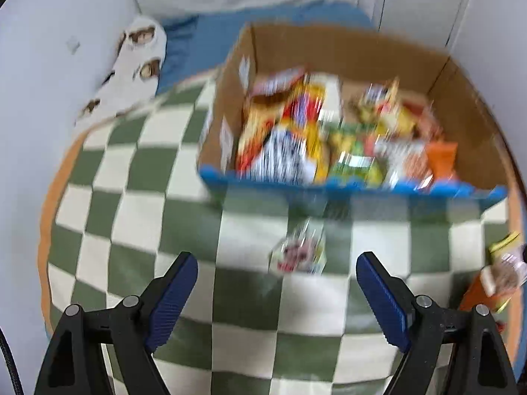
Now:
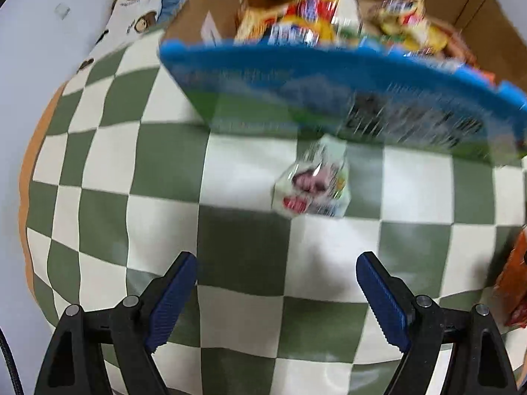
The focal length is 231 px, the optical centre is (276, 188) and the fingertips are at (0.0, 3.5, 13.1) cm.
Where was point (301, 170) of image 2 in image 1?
[290, 246]
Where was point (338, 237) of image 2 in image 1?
[318, 288]
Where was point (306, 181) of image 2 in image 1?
[293, 253]
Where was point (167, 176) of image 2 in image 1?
[187, 240]
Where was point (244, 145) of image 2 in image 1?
[247, 222]
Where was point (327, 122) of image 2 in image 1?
[311, 207]
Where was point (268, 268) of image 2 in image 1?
[266, 311]
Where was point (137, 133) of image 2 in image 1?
[163, 206]
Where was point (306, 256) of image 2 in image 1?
[294, 301]
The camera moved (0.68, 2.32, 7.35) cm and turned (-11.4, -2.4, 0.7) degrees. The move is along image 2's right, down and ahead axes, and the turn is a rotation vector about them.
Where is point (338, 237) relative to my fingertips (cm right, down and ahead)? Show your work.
Match in image 1: (318, 288)
Lens distortion: too large to triangulate
Estimated depth ≈ 18.2 cm
Right of the camera ≈ 5.1 cm
Down from the camera ≈ 4.0 cm
From the fingertips = (right, down, depth) - fingertips = (5.1, 4.0, 18.2) - (0.0, 3.5, 13.1) = (5.1, 0.5, 5.1) cm
Between the fingers? no
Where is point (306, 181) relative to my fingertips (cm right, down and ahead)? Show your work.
Match in image 1: (293, 253)
Lens distortion: too large to triangulate
Estimated depth ≈ 17.0 cm
Right of the camera = (x - centre x) · depth / focal length = (306 - 276) · 17.0 / 231 = 2.2 cm
Down from the camera = (y - centre y) · depth / focal length = (181 - 188) · 17.0 / 231 = -0.5 cm
From the fingertips = (right, down, depth) - fingertips = (2.2, -0.5, 17.0) - (0.0, 3.5, 13.1) = (2.2, -4.0, 3.9) cm
Between the fingers? no
